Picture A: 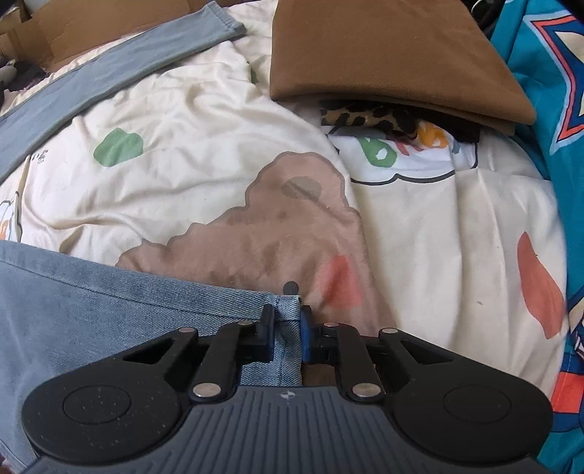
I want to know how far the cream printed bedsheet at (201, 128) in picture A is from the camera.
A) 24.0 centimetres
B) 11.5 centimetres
A
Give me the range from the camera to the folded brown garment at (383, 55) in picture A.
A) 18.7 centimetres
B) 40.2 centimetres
A
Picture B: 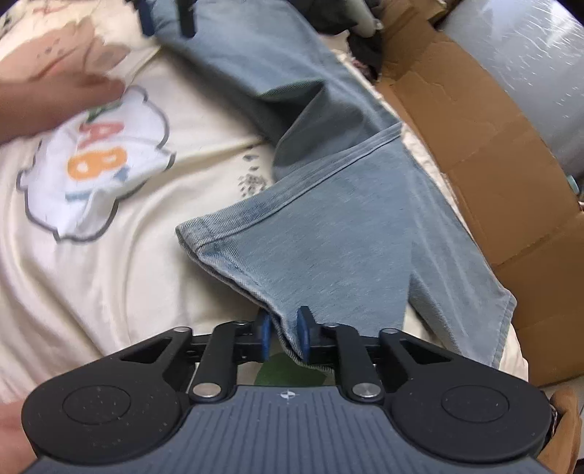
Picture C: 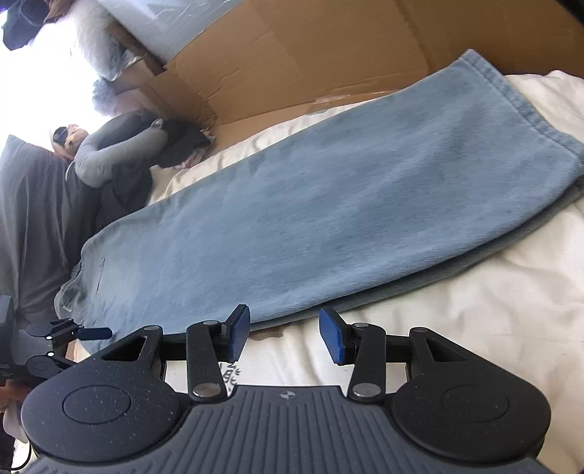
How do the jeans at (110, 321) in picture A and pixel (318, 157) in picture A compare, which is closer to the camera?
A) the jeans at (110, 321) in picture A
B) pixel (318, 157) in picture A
A
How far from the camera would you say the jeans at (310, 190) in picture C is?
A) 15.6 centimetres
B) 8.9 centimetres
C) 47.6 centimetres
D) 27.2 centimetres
D
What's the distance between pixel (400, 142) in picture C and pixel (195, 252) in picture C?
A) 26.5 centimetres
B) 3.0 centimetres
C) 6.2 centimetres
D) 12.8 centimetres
A
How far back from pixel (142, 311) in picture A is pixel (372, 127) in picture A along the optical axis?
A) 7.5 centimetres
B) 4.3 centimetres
A
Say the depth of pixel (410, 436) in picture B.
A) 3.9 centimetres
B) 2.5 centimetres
A
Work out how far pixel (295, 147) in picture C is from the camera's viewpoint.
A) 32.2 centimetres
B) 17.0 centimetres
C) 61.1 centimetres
A
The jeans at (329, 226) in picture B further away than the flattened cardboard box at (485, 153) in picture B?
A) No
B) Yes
A
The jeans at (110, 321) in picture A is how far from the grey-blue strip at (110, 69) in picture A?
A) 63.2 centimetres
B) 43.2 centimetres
B
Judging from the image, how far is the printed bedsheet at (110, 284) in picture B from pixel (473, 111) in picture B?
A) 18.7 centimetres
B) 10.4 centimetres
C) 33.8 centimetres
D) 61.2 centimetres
D
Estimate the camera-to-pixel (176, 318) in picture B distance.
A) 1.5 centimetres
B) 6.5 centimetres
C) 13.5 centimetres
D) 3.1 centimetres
C
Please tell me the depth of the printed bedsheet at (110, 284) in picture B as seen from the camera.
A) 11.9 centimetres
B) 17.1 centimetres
A
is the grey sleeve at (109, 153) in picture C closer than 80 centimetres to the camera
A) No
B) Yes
B
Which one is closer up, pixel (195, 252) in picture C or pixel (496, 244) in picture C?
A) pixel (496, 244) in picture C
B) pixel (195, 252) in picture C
A
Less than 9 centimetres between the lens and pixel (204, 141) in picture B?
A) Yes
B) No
B
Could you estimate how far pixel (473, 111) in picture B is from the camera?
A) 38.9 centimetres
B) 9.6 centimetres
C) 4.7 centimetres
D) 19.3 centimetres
A
